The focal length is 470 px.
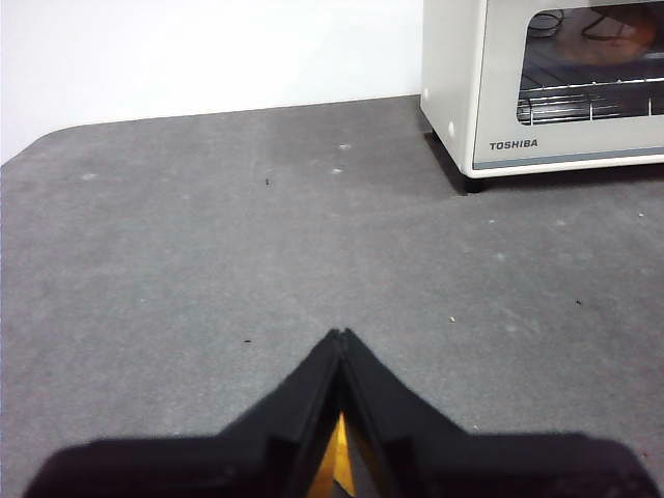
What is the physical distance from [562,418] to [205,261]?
0.277 metres

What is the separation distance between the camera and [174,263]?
15.28 inches

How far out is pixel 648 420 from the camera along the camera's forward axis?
0.774ft

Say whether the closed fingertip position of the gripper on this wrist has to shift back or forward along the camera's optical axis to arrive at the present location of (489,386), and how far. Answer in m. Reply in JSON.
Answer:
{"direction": "forward", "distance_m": 0.138}

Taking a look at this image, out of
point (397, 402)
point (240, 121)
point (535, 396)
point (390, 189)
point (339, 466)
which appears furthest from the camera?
point (240, 121)

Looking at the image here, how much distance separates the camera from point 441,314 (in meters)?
0.312

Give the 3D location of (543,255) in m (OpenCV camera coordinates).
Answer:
(0.154, 0.005, 0.358)

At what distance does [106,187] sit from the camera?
20.83 inches

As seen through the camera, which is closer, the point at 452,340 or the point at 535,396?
the point at 535,396

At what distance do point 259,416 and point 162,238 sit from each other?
372 millimetres

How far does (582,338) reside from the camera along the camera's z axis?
11.23 inches

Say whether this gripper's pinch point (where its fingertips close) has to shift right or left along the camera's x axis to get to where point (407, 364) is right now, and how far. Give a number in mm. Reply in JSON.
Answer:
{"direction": "right", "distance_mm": 39}

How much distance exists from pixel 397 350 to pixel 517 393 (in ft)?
0.232

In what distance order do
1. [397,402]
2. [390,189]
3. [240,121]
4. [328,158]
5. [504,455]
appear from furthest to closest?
[240,121] > [328,158] > [390,189] > [397,402] > [504,455]

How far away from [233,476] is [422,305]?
0.915 ft

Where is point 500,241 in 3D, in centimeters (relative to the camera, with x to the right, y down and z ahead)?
(12.9, -0.7, 37.9)

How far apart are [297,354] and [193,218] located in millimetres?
217

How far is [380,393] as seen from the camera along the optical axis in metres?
0.092

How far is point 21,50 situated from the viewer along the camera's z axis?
2.215 feet

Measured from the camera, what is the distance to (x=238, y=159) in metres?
0.572

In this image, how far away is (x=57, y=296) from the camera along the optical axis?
1.185ft

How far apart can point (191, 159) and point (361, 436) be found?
1.790ft

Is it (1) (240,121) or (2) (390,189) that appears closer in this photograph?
(2) (390,189)

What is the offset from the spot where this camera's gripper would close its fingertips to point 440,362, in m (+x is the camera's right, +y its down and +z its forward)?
(0.058, 0.037, 0.155)

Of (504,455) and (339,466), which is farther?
(339,466)

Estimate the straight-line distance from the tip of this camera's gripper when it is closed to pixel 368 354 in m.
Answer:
0.012

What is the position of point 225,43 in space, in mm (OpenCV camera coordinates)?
(-166, -301, 690)
